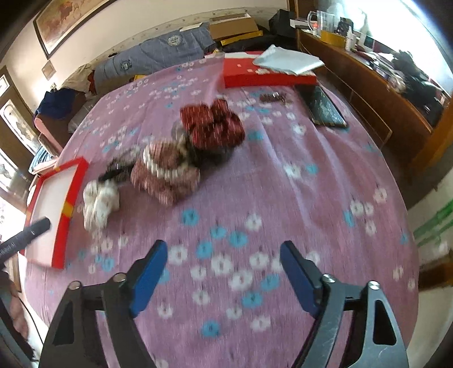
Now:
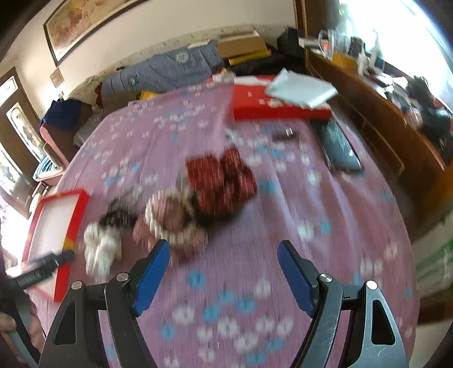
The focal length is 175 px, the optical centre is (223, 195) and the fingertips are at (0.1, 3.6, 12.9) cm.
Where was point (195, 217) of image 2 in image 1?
[188, 159]
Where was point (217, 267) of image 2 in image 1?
[210, 203]
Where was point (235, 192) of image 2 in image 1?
[224, 130]
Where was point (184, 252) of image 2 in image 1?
[178, 188]
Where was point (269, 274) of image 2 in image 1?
[259, 207]
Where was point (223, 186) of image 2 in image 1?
[213, 125]
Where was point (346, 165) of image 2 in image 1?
[330, 121]
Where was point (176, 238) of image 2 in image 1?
[171, 174]
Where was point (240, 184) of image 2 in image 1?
[228, 124]
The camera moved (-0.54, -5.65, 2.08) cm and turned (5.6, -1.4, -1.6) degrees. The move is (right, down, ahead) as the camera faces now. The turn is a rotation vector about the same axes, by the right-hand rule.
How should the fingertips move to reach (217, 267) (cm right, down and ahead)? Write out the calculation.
In image 1: (210, 203)
Lens distortion: too large to triangulate
Depth ≈ 20.5 cm
Right of the camera ≈ -0.7 cm
Down from the camera ≈ 9.0 cm
From the fingertips = (right, down, depth) − fingertips = (-0.7, 9.0, 20.5) − (0.1, 3.6, 12.9) = (-0.8, 5.4, 7.6) cm
Is that point where the fingertips would close? no
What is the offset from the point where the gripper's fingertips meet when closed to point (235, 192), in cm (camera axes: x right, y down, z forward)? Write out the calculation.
In image 1: (224, 130)
Lens distortion: too large to triangulate
Depth ≈ 19.3 cm
Right of the camera = (x − centre x) × depth ÷ focal length = (235 − 223) × 19.3 ÷ 175 = 1.3 cm
Down from the camera = (y − centre y) × depth ÷ focal length = (192 − 195) × 19.3 ÷ 175 = -0.3 cm
From the fingertips = (right, down, depth) − fingertips = (1.3, -0.3, 19.3) − (0.1, 3.6, 12.9) = (1.2, -3.9, 6.4) cm
Is that point where the fingertips would close? no
